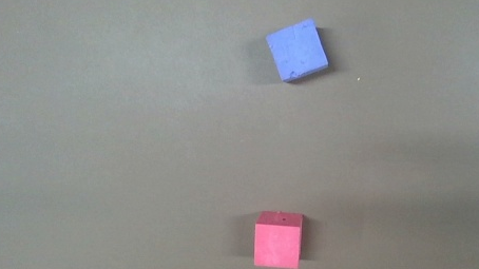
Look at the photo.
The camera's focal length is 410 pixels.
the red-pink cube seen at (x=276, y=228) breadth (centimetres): 6.0
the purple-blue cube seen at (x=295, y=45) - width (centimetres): 5.9
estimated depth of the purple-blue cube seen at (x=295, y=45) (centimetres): 49.9
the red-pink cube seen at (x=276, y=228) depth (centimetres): 53.8
